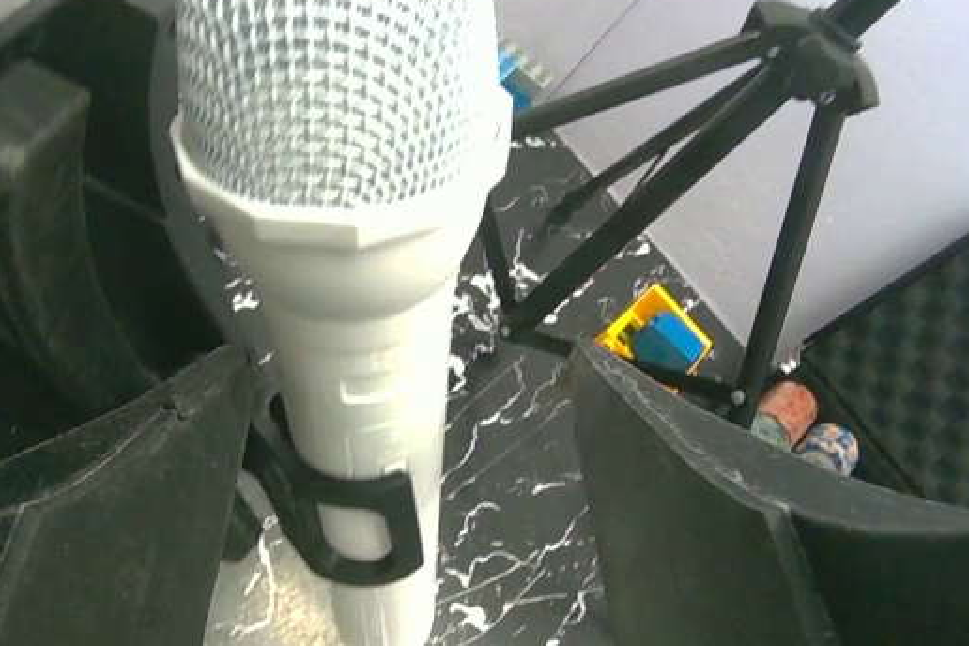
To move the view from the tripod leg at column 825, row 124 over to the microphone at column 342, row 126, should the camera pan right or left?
Left.
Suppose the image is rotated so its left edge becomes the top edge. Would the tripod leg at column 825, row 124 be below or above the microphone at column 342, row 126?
Below.
